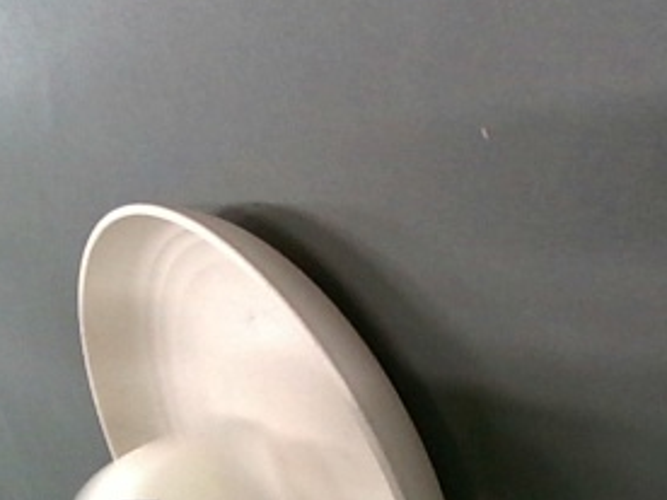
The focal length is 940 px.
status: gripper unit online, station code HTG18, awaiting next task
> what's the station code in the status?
it's HTG18
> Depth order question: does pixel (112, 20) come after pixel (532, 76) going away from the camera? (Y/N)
Y
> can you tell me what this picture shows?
a pale, shallow round dish tilted against a plain dark grey background, with a smooth rounded pale shape in front of it at the bottom edge.
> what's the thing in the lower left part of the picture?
it's a pale, round dish-like object with a raised rim, like a shallow bowl or pan.
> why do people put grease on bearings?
grease cuts friction and wear so the bearing turns smoothly and lasts longer.
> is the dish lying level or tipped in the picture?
it looks tipped
